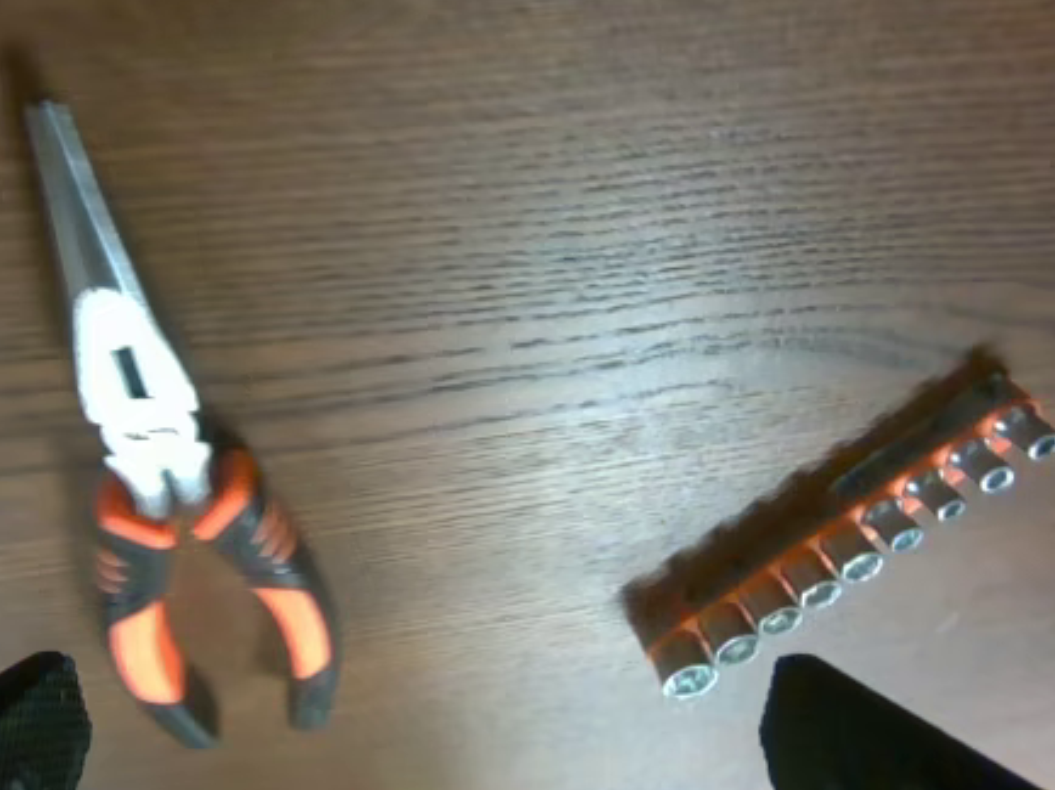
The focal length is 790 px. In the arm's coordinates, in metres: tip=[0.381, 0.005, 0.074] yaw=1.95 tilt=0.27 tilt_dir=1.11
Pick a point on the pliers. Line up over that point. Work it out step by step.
Pliers: pixel (176, 470)
Where the gripper would land: (349, 341)
Offset right in the picture ≈ -0.037 m
Offset up in the picture ≈ -0.020 m
Picture right, in the arm's axes = (cos(yaw), sin(yaw)) = (cos(1.95), sin(1.95)) = (-0.370, 0.929)
Picture up, in the arm's axes = (-sin(yaw), cos(yaw)) = (-0.929, -0.370)
Move = offset right * picture right + offset up * picture up = -0.037 * (-0.370, 0.929) + (-0.020) * (-0.929, -0.370) = (0.032, -0.027) m
Target = tip + move = (0.381, 0.005) + (0.032, -0.027) = (0.413, -0.022) m
Distance to move = sqrt(0.032^2 + (-0.027)^2) = 0.042 m
Lined up before moving (within 0.02 m)? 0.042 >= 0.02, so no
